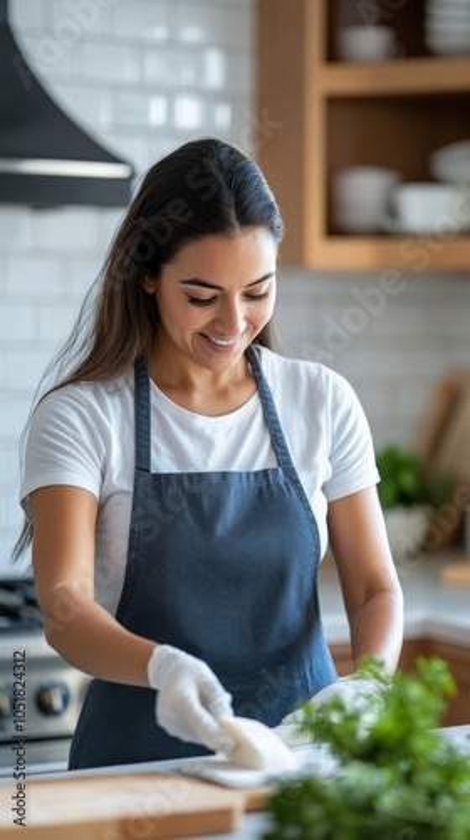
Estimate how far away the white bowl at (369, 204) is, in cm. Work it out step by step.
Edges: (331, 184), (398, 184)
Actual size ≈ 16.8 cm
Size in the image = 398 − 331 = 67 px
Focal length ≈ 1550 px
Distance from the camera = focal length × actual size ÷ size in the image = 1550 × 16.8 ÷ 67 = 388.7 cm
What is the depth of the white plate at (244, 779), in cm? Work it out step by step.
Edges: (185, 774), (332, 756)
Actual size ≈ 18.2 cm
Size in the image = √((332 − 185)² + (774 − 756)²) = 148 px
Distance from the camera = focal length × actual size ÷ size in the image = 1550 × 18.2 ÷ 148 = 190.6 cm
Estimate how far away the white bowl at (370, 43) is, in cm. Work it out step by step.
Edges: (337, 45), (396, 41)
Actual size ≈ 14.5 cm
Size in the image = √((396 − 337)² + (45 − 41)²) = 59 px
Distance from the camera = focal length × actual size ÷ size in the image = 1550 × 14.5 ÷ 59 = 380.9 cm
